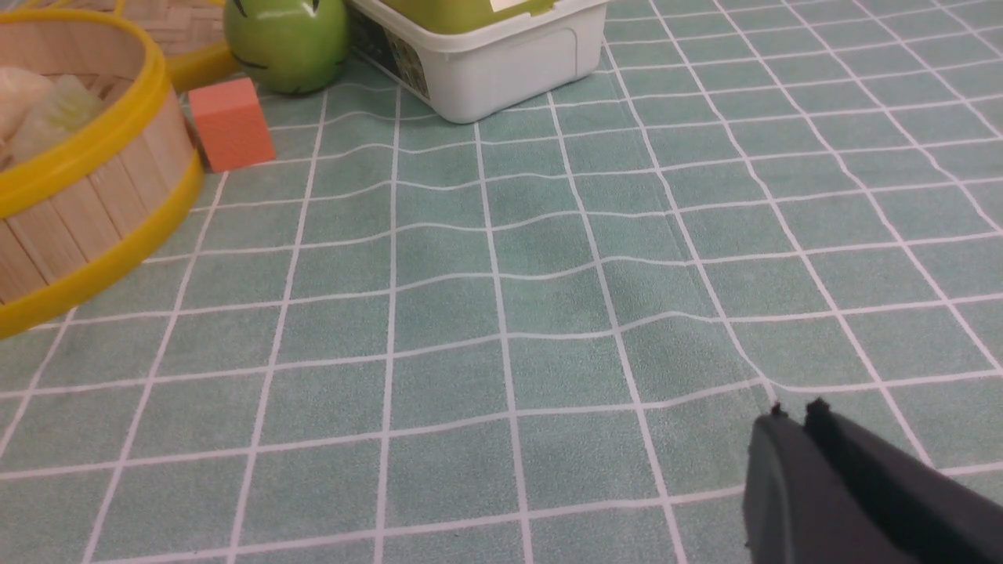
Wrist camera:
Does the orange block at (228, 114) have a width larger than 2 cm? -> yes
